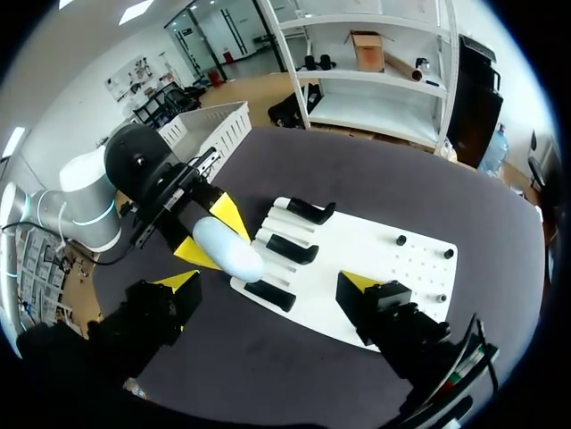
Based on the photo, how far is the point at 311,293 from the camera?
0.211 m

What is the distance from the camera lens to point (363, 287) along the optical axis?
0.079 metres

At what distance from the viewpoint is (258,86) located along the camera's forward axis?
2733 mm

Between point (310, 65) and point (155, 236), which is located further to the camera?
point (310, 65)

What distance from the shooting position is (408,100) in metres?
1.183

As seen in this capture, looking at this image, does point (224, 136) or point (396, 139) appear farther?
point (396, 139)

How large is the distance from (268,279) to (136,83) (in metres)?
4.716

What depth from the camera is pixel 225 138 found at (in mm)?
396

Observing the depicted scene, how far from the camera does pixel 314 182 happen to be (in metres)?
0.310

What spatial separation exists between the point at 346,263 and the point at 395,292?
0.162 m

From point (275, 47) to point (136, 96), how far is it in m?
3.075

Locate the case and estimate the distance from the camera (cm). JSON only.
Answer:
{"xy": [228, 248], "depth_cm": 10.6}

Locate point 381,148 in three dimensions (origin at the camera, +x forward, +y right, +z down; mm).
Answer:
(306, 204, -113)

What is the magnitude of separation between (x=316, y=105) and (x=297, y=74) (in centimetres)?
45.8

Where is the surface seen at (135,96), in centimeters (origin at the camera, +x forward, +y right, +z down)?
(271.3, -302.3, -242.1)

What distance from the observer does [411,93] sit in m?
1.103

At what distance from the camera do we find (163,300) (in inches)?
2.39

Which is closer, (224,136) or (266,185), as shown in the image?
(266,185)
